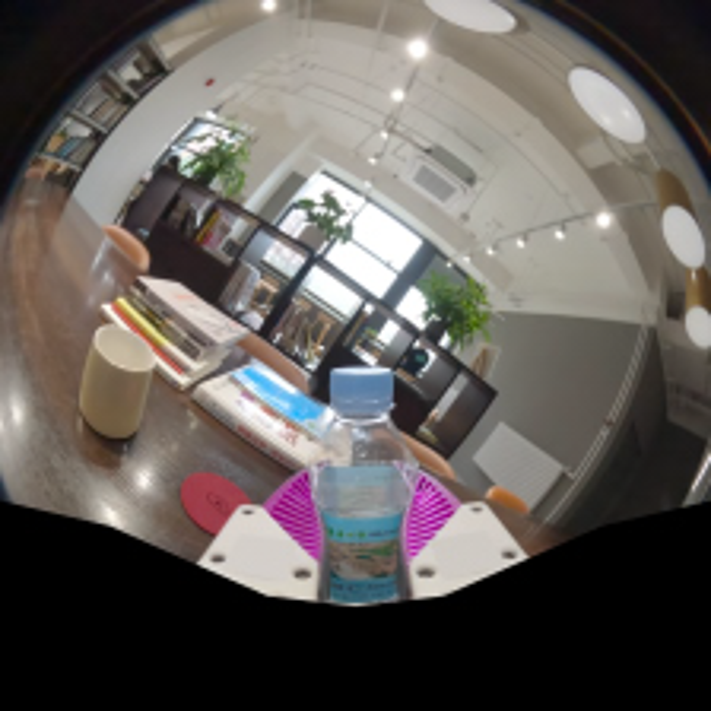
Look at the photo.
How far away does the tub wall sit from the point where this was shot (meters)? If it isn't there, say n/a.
n/a
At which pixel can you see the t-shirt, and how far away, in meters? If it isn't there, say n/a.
n/a
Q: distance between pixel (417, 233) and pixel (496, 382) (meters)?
Straight line: 3.77 metres.
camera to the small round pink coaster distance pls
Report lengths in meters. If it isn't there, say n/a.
I'd estimate 0.23 metres.
